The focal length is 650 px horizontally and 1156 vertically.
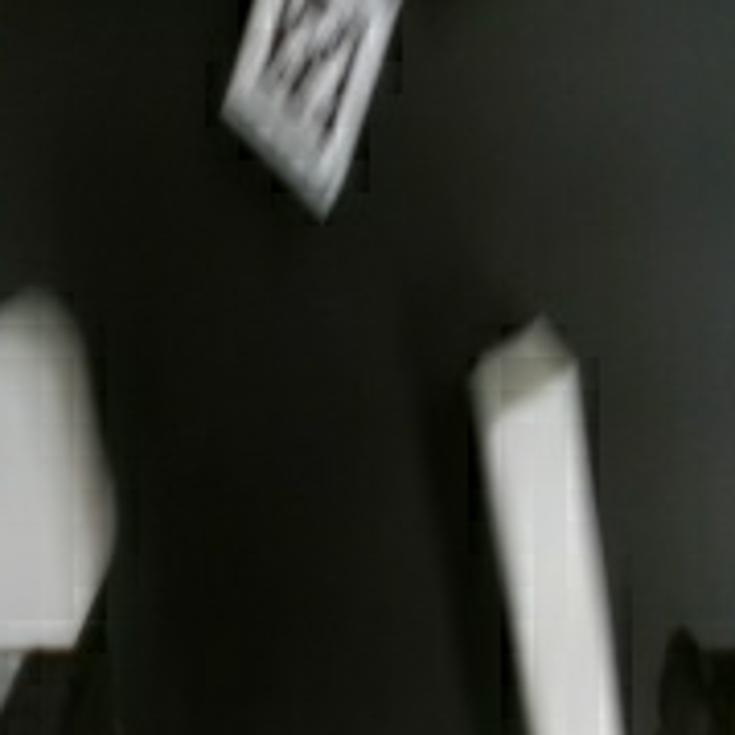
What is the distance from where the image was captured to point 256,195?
19.3 centimetres

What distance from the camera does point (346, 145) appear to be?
16.2 cm

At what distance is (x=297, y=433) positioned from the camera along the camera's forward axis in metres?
0.205

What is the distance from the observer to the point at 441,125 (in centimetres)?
19.3

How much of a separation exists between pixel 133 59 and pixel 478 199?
104 mm

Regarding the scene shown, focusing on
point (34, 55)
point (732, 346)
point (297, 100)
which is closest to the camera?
point (297, 100)

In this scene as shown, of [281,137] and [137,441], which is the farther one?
[137,441]

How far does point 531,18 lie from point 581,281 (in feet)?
0.156

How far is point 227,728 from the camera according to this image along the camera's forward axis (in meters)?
0.219

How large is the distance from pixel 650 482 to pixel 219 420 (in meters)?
0.138

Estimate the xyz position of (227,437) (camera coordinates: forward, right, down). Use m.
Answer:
(0.204, -0.044, 0.012)

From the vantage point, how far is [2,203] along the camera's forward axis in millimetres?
189

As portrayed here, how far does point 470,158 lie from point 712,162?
0.073 meters

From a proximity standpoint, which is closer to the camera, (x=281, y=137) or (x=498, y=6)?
(x=281, y=137)

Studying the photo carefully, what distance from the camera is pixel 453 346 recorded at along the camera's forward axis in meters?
0.203

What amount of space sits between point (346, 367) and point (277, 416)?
0.024 metres

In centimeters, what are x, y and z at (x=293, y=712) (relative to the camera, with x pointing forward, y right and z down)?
(21.9, -2.5, 6.5)

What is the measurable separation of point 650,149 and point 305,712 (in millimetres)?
148

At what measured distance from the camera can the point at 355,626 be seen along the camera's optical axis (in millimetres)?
215

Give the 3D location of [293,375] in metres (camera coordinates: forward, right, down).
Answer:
(0.202, -0.023, 0.001)

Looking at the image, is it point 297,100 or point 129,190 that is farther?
point 129,190

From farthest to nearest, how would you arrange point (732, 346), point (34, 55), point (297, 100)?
1. point (732, 346)
2. point (34, 55)
3. point (297, 100)

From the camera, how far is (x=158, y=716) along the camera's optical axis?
0.217 m
